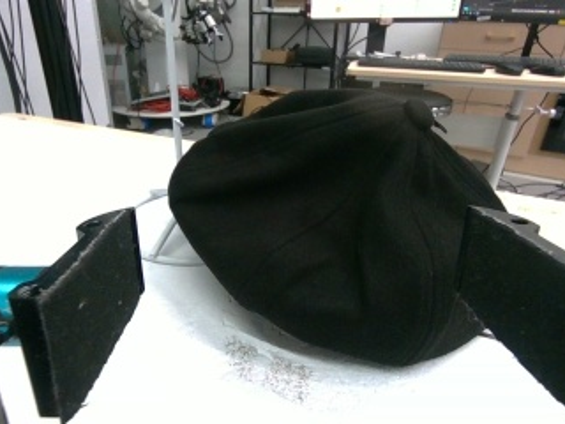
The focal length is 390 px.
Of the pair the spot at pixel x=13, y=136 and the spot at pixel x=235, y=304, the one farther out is the spot at pixel x=13, y=136.
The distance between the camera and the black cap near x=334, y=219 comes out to 0.214m.
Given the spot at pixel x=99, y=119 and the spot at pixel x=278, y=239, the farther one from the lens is the spot at pixel x=99, y=119.
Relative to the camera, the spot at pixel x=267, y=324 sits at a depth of 0.229m.
